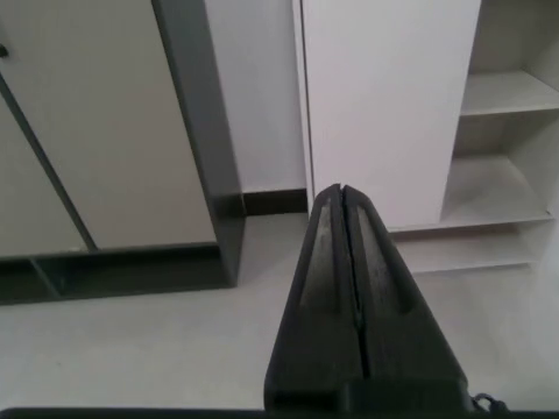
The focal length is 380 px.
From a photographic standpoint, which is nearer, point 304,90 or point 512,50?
point 304,90

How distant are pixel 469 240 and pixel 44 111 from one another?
2.657 feet

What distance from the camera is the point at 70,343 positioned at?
73.2cm

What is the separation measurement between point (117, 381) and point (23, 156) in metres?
0.392

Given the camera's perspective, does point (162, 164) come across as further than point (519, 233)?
No

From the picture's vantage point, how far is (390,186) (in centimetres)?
64.5

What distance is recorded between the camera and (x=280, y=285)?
0.795 metres

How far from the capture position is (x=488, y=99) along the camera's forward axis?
62.8cm

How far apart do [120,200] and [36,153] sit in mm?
136

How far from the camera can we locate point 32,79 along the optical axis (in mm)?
545

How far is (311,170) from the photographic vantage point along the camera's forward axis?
0.631 metres

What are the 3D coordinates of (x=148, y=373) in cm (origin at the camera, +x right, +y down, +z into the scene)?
(-22.5, 28.1, 66.6)

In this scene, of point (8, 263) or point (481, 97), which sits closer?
point (481, 97)

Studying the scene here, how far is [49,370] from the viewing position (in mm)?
691

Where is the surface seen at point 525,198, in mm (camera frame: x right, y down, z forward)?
(486, -22, 719)

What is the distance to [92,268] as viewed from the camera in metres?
0.832

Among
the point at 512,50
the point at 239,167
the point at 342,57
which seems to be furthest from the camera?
the point at 239,167

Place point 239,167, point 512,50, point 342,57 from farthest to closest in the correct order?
point 239,167
point 512,50
point 342,57

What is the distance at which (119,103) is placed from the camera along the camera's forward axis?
1.841ft

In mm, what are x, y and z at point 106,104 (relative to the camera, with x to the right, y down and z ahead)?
(-246, -150, 563)

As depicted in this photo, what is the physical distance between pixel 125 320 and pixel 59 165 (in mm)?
320

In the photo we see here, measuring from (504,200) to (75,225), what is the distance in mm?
803

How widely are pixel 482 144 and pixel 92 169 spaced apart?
79.4 cm
